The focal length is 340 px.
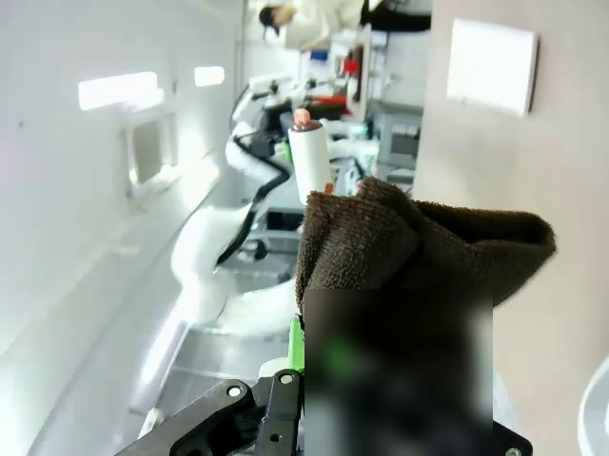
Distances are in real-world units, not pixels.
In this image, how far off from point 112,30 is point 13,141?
120.7cm

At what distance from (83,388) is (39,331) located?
0.583 m

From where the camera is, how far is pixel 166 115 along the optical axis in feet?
10.119

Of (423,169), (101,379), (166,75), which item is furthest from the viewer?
(166,75)

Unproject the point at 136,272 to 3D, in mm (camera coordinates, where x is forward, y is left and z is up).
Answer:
(2718, 1427, -318)

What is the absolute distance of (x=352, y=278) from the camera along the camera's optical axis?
0.120 metres

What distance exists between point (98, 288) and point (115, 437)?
3.924 ft

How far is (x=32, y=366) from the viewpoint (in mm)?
1414

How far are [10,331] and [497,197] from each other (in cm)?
206.4

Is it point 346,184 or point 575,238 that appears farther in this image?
point 346,184

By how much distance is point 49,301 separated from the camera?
5.324ft

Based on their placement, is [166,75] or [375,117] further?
[166,75]

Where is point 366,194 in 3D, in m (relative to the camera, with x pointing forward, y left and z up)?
(0.129, -0.023, 0.015)

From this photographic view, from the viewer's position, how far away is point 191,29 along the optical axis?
10.867 ft

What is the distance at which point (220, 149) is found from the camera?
4.865m

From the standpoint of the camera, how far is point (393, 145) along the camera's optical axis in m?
2.415

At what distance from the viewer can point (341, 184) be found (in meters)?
3.266

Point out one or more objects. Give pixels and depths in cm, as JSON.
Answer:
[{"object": "cloth", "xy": [419, 242], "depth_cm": 12.4}]
